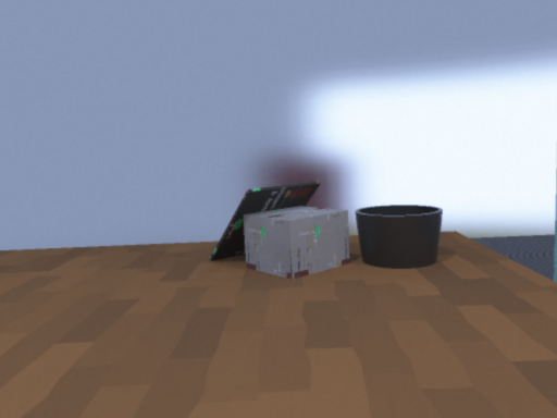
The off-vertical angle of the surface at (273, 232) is 0°.
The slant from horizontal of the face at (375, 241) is 83°.
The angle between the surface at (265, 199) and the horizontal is 46°.
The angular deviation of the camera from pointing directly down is 83°.
